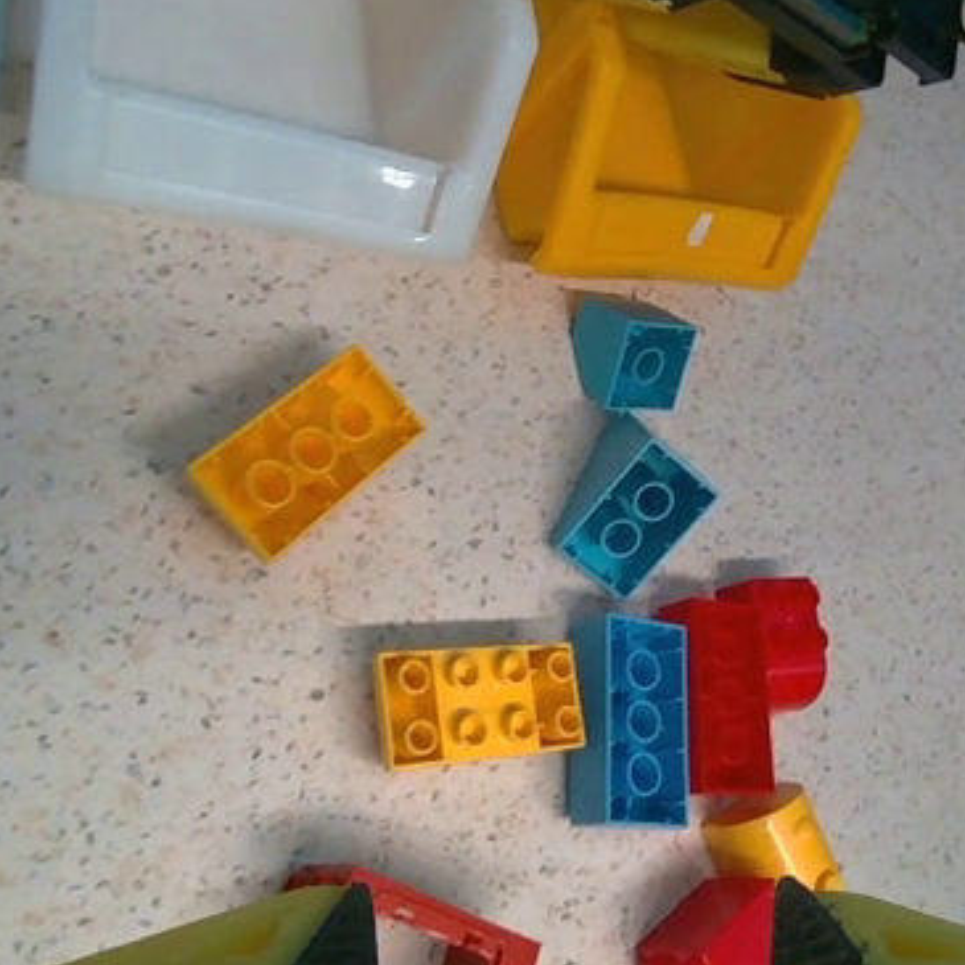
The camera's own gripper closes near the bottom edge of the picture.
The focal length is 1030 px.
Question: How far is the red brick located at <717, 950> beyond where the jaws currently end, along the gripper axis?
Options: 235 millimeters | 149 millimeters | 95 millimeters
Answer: 149 millimeters

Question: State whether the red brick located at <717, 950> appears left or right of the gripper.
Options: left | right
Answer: right

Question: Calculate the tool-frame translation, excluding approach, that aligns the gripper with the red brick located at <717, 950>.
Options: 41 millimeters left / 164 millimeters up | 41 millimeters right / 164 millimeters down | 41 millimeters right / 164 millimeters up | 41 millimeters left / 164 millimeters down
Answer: 41 millimeters right / 164 millimeters down

